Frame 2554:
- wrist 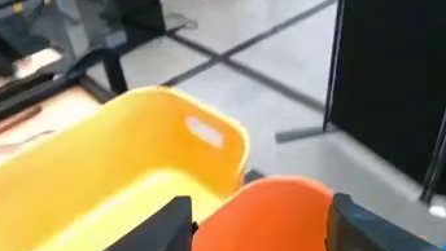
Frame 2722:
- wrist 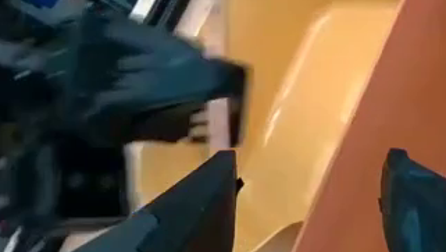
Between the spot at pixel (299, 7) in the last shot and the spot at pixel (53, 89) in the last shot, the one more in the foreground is the spot at pixel (53, 89) in the last shot.
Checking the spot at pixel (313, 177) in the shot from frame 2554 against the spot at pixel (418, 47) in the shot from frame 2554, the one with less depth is the spot at pixel (418, 47) in the shot from frame 2554.
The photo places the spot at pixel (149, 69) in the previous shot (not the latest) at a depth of 8 feet.
